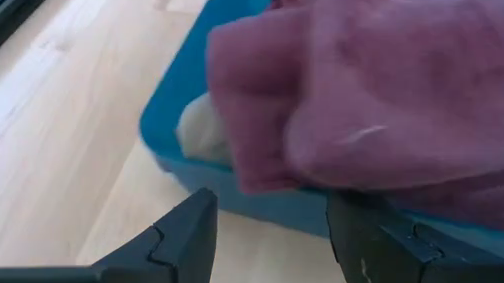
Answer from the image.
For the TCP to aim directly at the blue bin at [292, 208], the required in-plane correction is 13 mm right and 21 mm down.
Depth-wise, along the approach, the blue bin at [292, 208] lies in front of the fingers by 24 mm.
